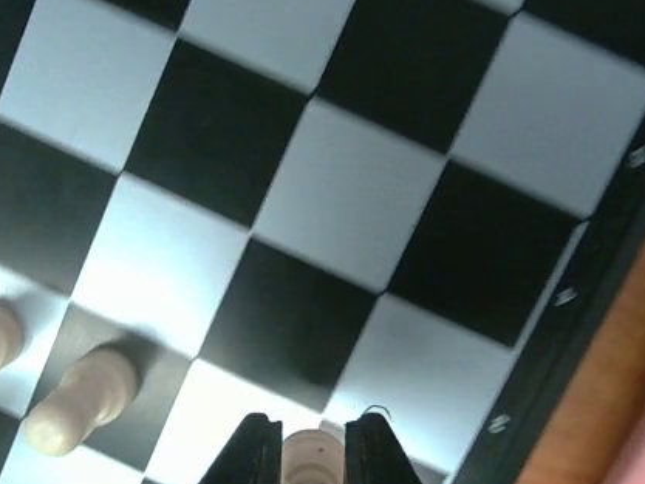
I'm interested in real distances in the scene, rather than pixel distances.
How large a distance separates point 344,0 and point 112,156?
6.0 cm

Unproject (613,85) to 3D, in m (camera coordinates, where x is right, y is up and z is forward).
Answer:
(0.060, 0.032, 0.126)

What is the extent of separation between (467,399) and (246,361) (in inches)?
1.97

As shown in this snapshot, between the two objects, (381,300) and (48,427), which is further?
(381,300)

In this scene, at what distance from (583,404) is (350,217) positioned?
7.7 centimetres

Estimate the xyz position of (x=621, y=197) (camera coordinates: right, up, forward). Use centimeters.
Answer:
(6.3, 1.0, 12.9)

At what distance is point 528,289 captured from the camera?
132mm

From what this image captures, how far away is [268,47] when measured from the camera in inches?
5.02

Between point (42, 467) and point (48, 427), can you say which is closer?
point (48, 427)

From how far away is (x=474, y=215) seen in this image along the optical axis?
130 millimetres

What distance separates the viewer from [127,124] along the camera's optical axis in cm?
13.1

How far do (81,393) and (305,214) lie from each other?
0.193 ft

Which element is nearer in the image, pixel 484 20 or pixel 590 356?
pixel 484 20

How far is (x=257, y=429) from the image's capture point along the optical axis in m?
0.08

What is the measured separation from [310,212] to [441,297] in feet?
0.11

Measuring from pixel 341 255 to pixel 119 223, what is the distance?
0.05 m

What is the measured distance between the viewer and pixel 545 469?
153 mm

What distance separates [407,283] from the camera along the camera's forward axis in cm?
13.3

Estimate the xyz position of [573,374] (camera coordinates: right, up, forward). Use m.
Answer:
(0.056, -0.029, 0.135)

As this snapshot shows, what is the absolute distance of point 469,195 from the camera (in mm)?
130

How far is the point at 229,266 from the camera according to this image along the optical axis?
0.13 metres
